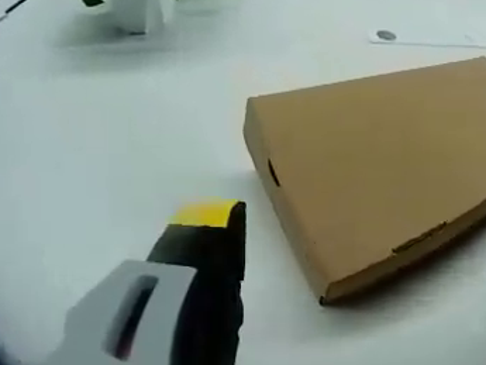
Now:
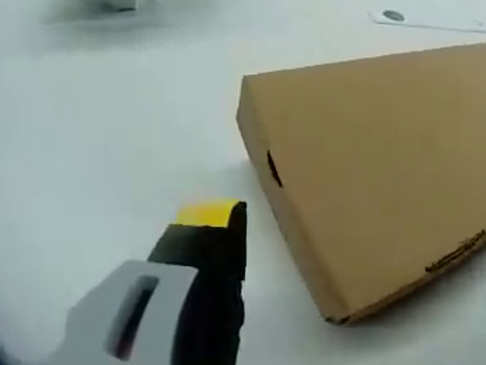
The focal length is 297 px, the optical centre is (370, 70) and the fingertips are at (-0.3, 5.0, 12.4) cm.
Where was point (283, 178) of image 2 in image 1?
[281, 180]
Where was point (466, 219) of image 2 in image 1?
[441, 209]
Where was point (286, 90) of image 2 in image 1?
[289, 110]
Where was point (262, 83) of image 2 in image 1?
[266, 104]
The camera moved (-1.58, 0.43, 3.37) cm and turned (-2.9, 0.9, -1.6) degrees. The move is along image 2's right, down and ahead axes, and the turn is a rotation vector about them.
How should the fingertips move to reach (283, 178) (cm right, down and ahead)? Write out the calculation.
Same point in image 1: (281, 180)
Lens distortion: too large to triangulate
Depth ≈ 13.8 cm
Right of the camera ≈ -4.3 cm
Down from the camera ≈ 5.4 cm
From the fingertips = (right, down, depth) − fingertips = (-4.3, 5.4, 13.8) − (-0.3, 5.0, 12.4) = (-4.0, 0.4, 1.4) cm
Is that point where the fingertips would close? maybe
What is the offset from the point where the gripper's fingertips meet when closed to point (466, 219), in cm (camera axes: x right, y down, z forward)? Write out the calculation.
Same point in image 1: (441, 209)
Lens distortion: too large to triangulate
Depth ≈ 13.6 cm
Right of the camera ≈ 5.1 cm
Down from the camera ≈ 7.8 cm
From the fingertips = (right, down, depth) − fingertips = (5.1, 7.8, 13.6) − (-0.3, 5.0, 12.4) = (5.4, 2.8, 1.2) cm
Is that point where the fingertips would close? no
